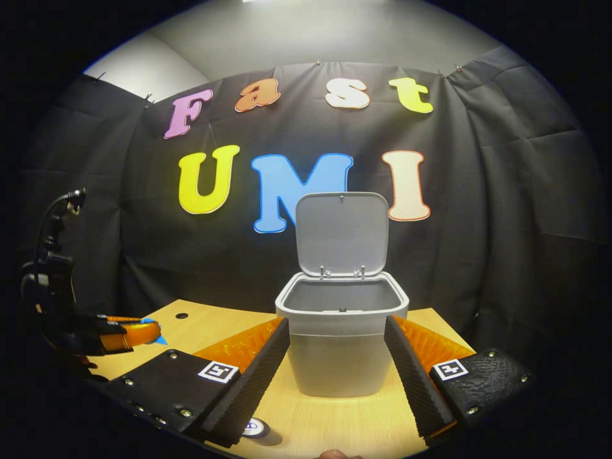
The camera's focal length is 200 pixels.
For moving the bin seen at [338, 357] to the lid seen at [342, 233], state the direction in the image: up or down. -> up
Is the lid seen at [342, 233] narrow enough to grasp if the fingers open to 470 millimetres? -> Yes.
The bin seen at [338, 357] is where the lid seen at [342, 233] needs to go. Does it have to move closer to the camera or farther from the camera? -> closer
